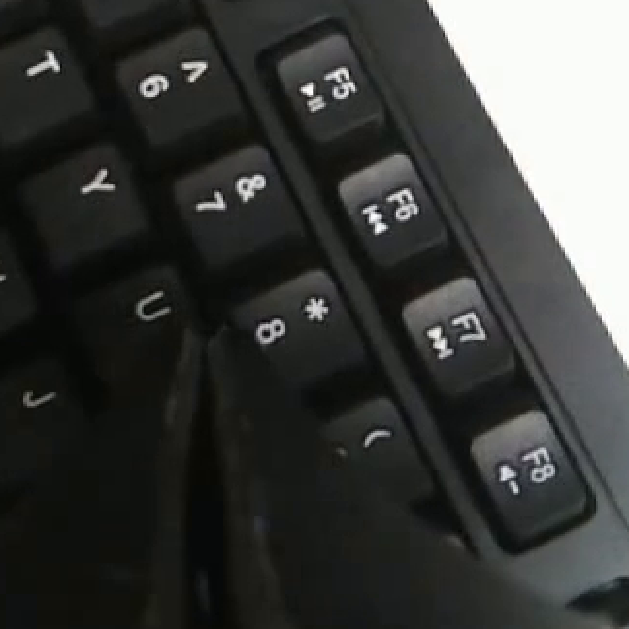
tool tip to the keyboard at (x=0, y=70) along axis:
3.1 cm
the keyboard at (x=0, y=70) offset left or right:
2.8 cm to the left
